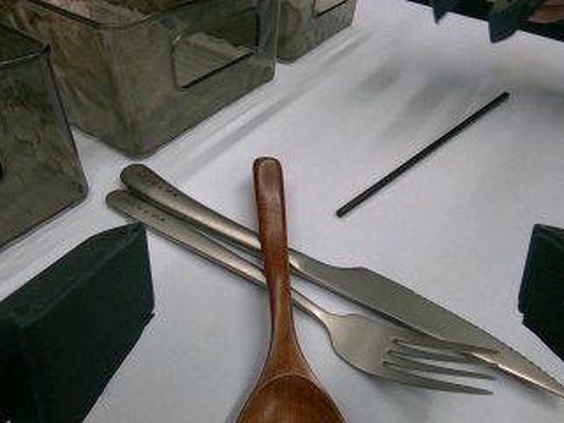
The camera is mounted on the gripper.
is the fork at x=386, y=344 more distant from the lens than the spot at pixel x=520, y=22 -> no
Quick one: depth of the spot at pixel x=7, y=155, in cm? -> 16.1 cm
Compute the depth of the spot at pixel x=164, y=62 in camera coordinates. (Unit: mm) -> 211 mm
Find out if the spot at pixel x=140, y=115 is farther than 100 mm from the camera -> yes
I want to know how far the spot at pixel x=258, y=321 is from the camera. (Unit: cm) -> 16.5 cm
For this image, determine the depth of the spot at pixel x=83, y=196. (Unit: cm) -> 20.5 cm
